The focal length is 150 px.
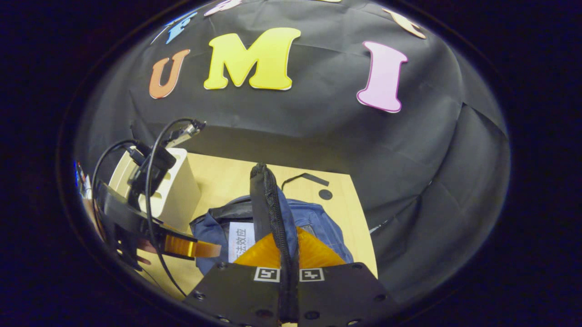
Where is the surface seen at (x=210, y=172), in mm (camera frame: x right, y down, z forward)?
(-331, -26, 586)

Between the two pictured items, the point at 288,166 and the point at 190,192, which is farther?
the point at 288,166

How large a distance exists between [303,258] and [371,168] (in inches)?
23.98

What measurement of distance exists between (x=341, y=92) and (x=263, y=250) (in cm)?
49.6

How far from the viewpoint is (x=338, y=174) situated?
66.9 centimetres

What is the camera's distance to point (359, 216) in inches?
19.09

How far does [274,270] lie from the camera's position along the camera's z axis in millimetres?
70

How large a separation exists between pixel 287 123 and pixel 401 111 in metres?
0.422

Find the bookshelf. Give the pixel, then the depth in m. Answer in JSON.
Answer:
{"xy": [182, 190], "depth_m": 0.345}

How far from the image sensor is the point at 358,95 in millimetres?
366

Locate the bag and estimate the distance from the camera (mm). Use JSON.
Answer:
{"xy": [318, 222], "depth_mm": 398}

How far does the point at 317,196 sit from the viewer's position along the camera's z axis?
55.2 centimetres

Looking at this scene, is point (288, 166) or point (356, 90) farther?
point (288, 166)

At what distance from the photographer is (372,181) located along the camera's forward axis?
0.611m

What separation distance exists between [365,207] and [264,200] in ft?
2.427

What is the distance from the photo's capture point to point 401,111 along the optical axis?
0.364m

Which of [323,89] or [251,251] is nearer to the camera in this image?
[251,251]

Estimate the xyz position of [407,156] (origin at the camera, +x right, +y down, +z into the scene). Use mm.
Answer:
(499, -100, 472)

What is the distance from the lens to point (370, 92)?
0.346 meters
